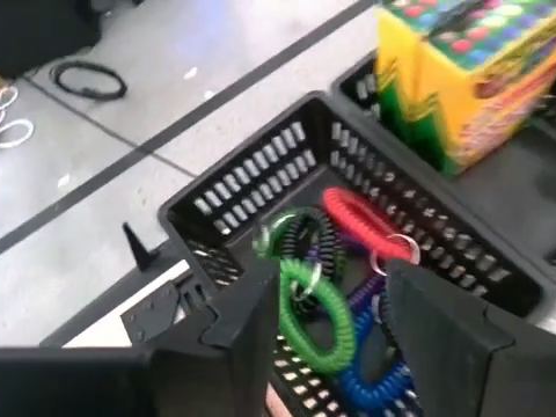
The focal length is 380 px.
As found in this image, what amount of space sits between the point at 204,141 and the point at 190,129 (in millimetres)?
100

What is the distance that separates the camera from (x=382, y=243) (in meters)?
0.182

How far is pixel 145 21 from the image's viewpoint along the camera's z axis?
1968 mm

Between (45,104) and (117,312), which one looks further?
(45,104)

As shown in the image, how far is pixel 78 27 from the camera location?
73.80 inches

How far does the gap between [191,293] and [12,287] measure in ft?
4.886

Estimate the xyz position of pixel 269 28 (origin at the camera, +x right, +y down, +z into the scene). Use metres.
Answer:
(-0.038, -0.830, 1.736)

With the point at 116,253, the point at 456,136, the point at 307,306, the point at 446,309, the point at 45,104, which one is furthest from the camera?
the point at 45,104

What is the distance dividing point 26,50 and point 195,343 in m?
2.281

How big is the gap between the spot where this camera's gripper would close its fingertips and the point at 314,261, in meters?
0.109

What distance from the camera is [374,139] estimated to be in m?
0.188

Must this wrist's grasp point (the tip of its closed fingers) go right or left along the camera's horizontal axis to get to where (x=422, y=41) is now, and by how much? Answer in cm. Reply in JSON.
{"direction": "right", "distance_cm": 4.2}

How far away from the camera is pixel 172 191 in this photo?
4.863 ft

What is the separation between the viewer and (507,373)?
2.04 inches

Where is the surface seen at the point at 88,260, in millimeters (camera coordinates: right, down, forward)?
(-712, 195, 1455)

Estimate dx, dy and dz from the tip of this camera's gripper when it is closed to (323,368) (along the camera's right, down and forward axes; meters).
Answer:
(0.006, 0.062, 0.081)

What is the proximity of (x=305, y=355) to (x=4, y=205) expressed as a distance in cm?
191.3

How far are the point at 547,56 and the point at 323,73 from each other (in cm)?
147.3

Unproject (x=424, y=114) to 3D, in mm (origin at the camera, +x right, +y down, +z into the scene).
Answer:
(74, -47, 184)

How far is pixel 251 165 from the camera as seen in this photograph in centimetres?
21.6

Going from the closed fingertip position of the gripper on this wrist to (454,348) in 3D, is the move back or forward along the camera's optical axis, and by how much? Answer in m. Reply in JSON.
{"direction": "back", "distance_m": 0.042}

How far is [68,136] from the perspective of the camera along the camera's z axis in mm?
1756

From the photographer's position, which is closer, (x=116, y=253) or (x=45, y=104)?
(x=116, y=253)

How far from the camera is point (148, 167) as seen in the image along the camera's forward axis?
1.562 meters

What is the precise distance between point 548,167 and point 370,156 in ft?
0.368

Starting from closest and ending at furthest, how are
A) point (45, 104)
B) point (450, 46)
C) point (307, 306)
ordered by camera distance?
point (450, 46) < point (307, 306) < point (45, 104)

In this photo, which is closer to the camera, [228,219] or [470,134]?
[470,134]
